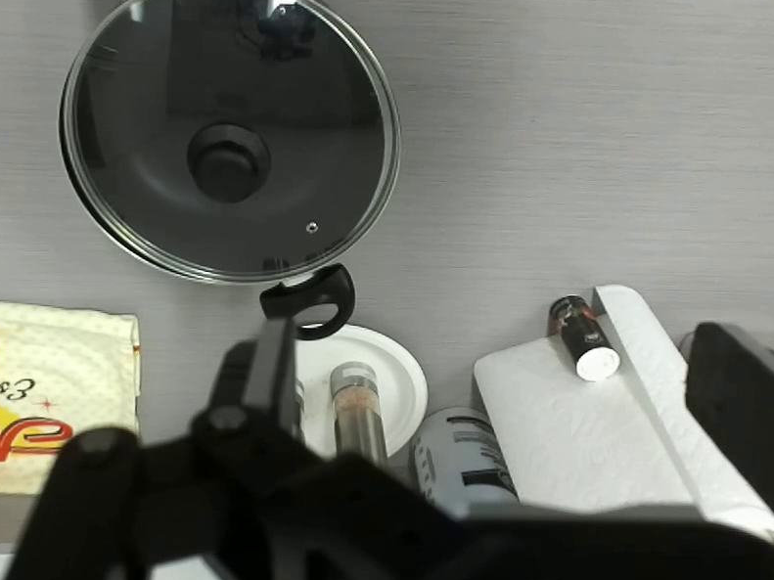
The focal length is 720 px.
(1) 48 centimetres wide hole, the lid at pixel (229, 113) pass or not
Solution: yep
